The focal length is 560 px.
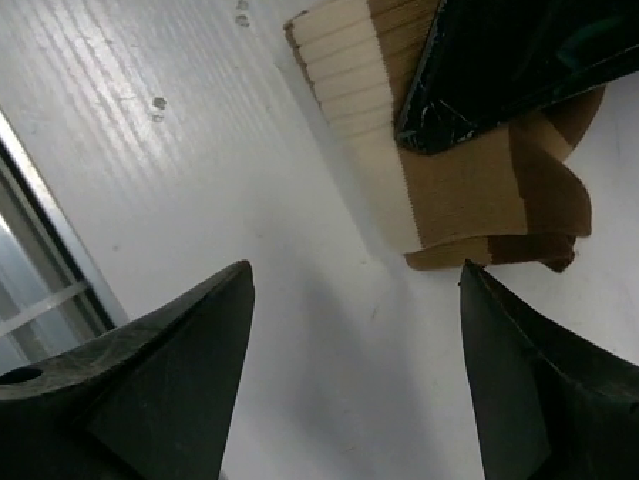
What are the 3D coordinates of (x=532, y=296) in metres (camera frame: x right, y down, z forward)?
(0.082, 0.022, 0.210)

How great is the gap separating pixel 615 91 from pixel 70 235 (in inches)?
7.95

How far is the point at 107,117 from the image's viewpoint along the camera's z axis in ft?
0.62

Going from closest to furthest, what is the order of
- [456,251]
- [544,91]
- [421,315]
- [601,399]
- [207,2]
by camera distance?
[601,399], [544,91], [456,251], [207,2], [421,315]

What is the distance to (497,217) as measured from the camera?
150mm

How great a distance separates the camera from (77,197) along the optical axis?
0.19m

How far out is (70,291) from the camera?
0.650ft

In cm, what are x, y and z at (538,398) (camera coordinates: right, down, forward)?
(2.9, 2.1, 7.3)

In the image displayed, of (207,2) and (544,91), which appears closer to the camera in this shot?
(544,91)

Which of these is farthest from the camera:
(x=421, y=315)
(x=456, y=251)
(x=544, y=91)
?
(x=421, y=315)

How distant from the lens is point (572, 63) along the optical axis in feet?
0.44

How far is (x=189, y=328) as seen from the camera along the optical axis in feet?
0.34

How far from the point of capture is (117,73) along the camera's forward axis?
0.614ft

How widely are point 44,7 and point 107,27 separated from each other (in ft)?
0.06

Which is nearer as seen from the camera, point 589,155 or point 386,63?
point 386,63

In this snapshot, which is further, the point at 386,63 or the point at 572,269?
the point at 572,269

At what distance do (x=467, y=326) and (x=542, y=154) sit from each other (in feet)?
0.20

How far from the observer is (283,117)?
0.19 m

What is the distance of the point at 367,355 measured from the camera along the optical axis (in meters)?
0.21

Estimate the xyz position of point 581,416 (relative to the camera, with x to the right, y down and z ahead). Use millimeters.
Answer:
(28, 19, 59)

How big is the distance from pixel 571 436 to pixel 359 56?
0.12 metres

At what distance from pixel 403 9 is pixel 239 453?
0.16 metres

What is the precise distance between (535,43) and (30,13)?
0.16 metres
